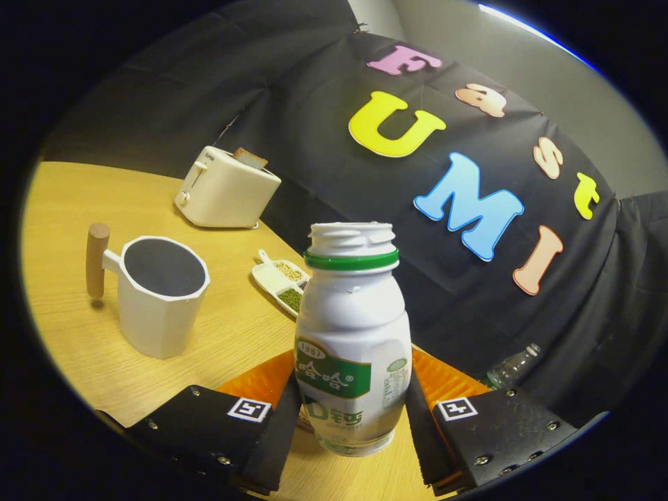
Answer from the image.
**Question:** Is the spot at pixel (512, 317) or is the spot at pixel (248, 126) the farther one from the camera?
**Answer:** The spot at pixel (248, 126)

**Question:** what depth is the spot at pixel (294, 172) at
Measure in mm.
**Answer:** Around 837 mm

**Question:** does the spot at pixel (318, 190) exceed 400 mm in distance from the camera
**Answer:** Yes

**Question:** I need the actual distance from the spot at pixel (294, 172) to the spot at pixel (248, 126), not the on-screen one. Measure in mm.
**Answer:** Around 450 mm

